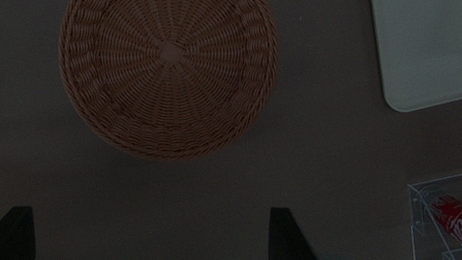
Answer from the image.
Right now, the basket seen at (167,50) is forty-two centimetres from the gripper tips.
